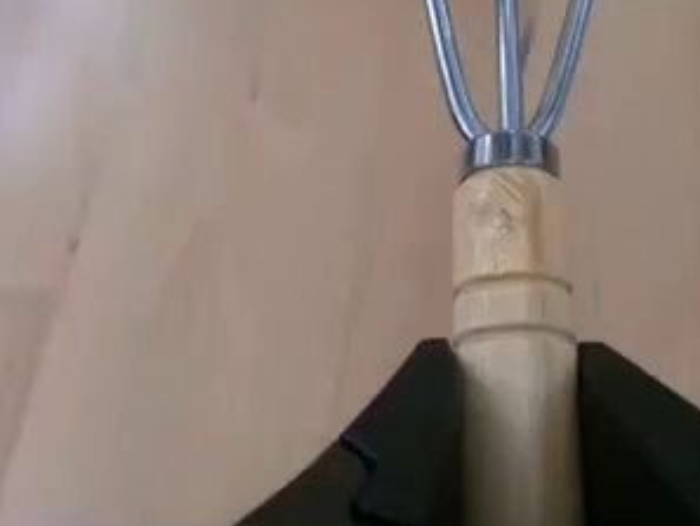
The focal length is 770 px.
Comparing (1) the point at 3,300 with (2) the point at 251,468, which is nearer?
(2) the point at 251,468

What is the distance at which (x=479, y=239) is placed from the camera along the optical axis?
0.106m

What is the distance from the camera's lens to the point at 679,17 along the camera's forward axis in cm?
20.9

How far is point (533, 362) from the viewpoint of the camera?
9.5 centimetres

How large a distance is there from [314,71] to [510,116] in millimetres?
135

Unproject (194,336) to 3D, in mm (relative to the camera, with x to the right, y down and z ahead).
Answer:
(-43, 20, 222)

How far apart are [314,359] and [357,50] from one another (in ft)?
0.329

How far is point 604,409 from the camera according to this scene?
83 millimetres

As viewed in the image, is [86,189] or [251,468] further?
[86,189]

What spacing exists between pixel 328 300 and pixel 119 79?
11.9 cm

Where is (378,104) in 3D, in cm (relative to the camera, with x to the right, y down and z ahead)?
(0.9, -4.8, 23.2)

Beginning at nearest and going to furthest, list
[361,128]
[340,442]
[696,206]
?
[340,442] → [696,206] → [361,128]

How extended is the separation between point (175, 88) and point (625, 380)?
0.682 feet

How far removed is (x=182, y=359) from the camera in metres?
0.221

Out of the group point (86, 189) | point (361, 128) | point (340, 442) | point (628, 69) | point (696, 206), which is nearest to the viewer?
point (340, 442)

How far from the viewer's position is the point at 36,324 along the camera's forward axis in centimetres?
24.2

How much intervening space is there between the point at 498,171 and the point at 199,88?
0.558ft

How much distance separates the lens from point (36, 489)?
0.220 m

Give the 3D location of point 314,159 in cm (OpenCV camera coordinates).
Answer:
(-1.0, -3.1, 23.2)

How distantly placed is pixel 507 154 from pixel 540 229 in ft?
0.043

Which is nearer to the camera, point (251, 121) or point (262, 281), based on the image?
point (262, 281)

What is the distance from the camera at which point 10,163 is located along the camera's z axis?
273 mm

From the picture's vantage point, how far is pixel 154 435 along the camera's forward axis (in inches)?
8.43
